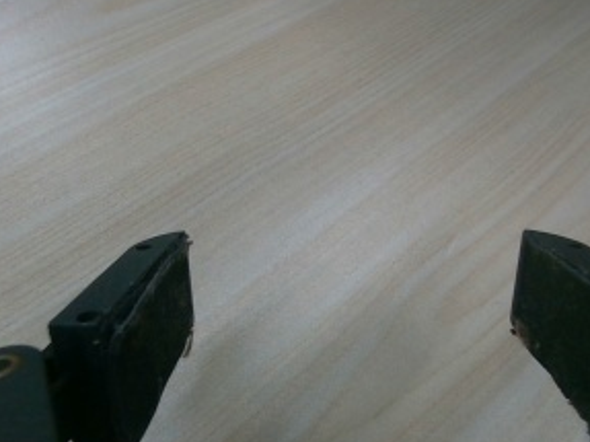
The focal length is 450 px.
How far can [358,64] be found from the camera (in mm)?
179

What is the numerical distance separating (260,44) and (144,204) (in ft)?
0.28

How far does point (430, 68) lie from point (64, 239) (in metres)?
0.15

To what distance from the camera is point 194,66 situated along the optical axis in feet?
0.57

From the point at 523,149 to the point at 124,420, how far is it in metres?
0.15

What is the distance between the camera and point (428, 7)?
199mm

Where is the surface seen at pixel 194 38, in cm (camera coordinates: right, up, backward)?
(-4.0, 7.4, -18.2)

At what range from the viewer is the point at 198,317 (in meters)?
0.13

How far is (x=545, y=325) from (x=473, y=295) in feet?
0.15

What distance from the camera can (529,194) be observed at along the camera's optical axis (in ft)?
0.49

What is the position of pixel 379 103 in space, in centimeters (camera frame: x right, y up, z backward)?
(3.2, 4.5, -16.8)

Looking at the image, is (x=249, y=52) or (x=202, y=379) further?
(x=249, y=52)

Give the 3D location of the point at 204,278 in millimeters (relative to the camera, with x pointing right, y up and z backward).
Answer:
(-26, -17, -132)

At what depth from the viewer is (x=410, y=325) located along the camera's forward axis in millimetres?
126

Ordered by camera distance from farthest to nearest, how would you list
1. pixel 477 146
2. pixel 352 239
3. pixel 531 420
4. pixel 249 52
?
pixel 249 52 → pixel 477 146 → pixel 352 239 → pixel 531 420

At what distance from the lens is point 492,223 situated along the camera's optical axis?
14.4cm

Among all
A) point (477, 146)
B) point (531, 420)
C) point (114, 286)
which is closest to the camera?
point (114, 286)

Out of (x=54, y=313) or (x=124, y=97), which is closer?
(x=54, y=313)

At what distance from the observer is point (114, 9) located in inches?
7.45

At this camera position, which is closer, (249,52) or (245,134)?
(245,134)

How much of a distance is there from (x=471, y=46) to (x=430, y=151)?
0.06m

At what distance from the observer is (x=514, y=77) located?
178mm

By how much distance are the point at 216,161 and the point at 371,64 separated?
0.249ft
